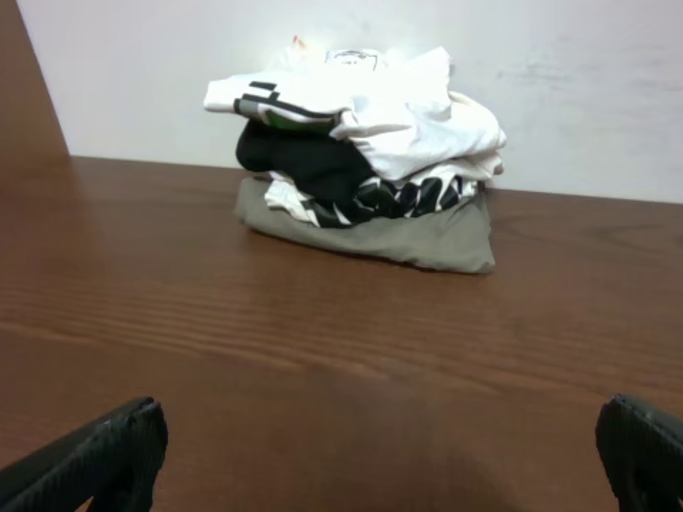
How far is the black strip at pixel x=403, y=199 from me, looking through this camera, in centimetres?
Somewhere near 42.2 centimetres.

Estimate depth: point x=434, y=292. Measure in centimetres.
40.2 centimetres.

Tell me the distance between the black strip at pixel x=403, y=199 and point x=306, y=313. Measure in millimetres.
Roughly 136 millimetres.

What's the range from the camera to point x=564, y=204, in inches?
Approximately 21.6 inches.

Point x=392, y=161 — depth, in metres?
Around 0.412 metres.

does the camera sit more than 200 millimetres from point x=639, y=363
yes

